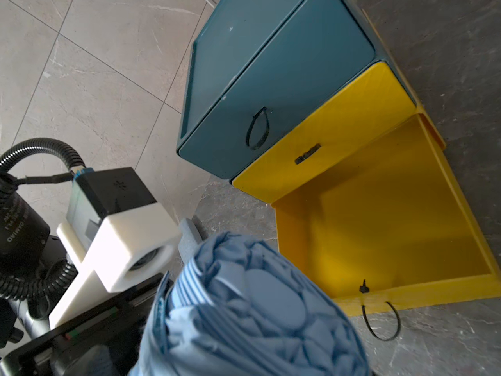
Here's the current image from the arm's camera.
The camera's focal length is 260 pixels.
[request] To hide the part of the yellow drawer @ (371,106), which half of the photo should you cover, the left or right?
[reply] right
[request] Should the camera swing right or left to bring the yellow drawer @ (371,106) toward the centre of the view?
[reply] right
